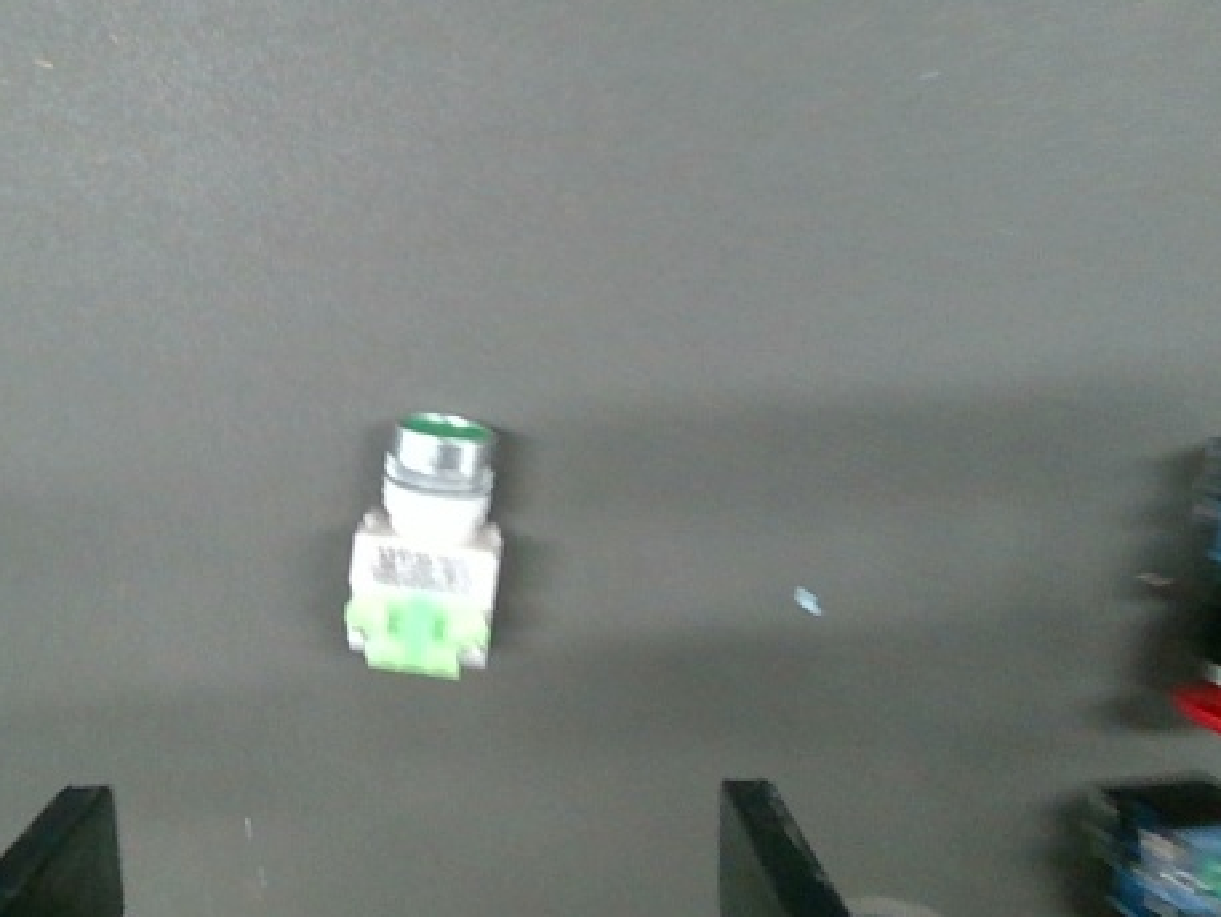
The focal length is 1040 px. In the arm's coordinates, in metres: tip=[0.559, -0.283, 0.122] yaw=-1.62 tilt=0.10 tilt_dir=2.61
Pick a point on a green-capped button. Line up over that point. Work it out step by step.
Green-capped button: at (422, 558)
Going straight down, the gripper lands at: (465, 634)
Error right in the image ≈ -0.010 m
Error up in the image ≈ 0.020 m
Image right, in the arm's axes = (cos(yaw), sin(yaw)) = (cos(-1.62), sin(-1.62)) = (-0.049, -0.999)
Image up, in the arm's axes = (-sin(yaw), cos(yaw)) = (0.999, -0.049)
Move = error right × image right + error up × image up = -0.010 × (-0.049, -0.999) + 0.020 × (0.999, -0.049) = (0.020, 0.009) m
Goal = tip + move = (0.559, -0.283) + (0.020, 0.009) = (0.579, -0.274) m
Distance to move = √(0.020² + 0.009²) = 0.022 m
Lined up already (within 0.02 m)? 0.022 ≥ 0.02, so no
